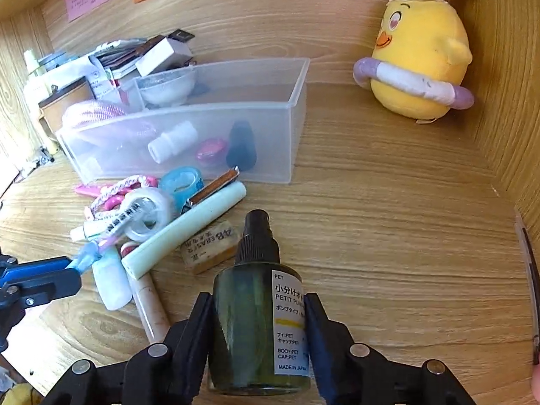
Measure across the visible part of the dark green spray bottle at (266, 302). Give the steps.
True size ≈ 3.5 cm
Endpoints: (214, 302), (303, 302)
Apparent size = 303 - 214 = 89 px
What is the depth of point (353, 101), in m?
0.32
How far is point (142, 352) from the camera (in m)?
0.07
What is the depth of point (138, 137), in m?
0.20
